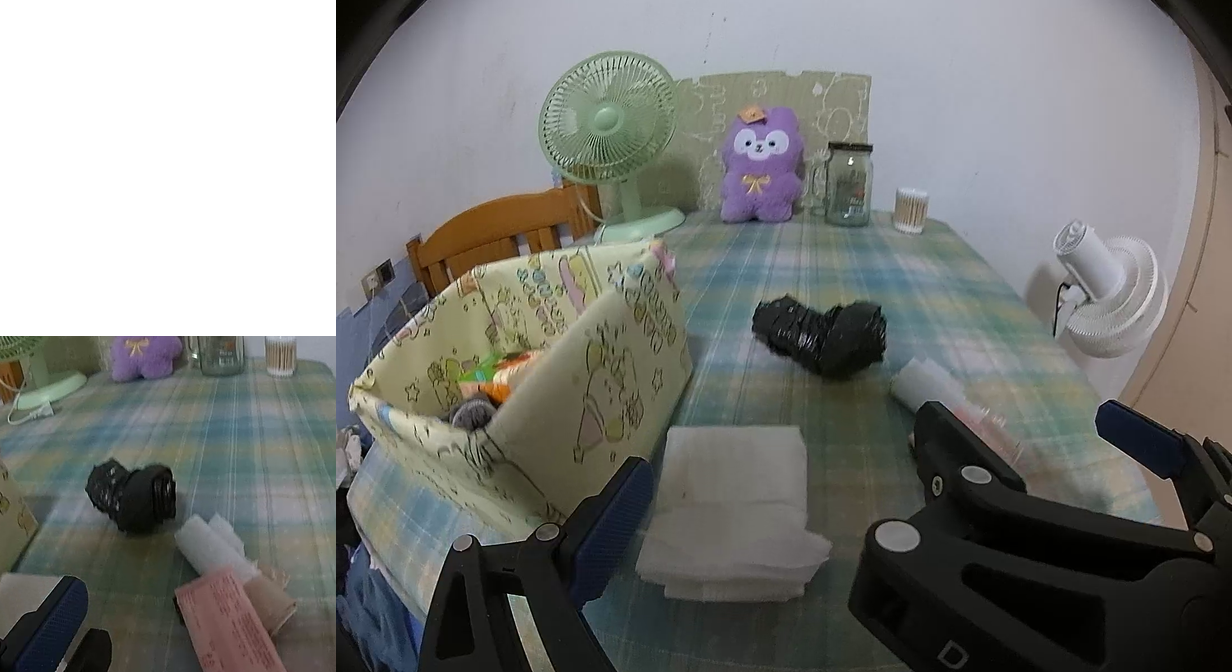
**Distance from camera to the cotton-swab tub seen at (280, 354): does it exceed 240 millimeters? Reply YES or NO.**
YES

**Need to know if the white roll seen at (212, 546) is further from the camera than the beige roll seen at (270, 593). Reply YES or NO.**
YES

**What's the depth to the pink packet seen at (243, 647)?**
145 millimeters, roughly.

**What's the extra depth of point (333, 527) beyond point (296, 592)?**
32 millimeters more distance.

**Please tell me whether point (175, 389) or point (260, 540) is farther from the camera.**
Point (175, 389), I'd say.

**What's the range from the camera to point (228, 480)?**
Depth: 275 millimeters.

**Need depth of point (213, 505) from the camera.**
Around 253 millimeters.

